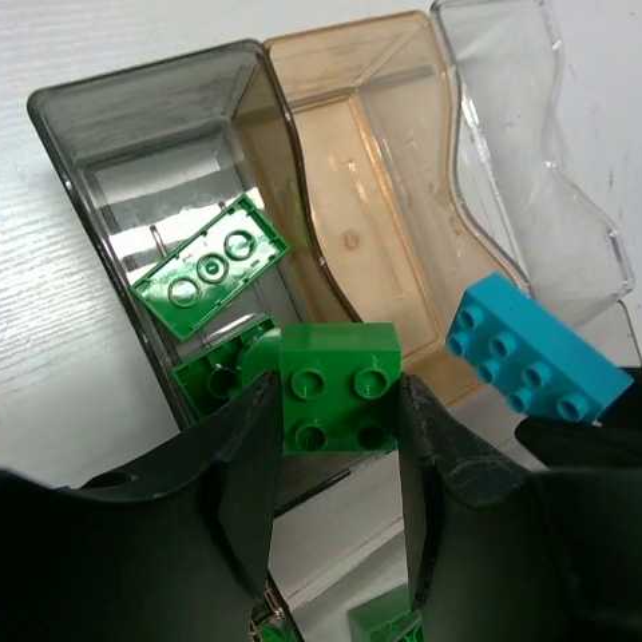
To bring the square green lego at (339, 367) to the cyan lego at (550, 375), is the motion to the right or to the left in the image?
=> Right
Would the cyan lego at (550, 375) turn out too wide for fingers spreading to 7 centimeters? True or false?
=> False
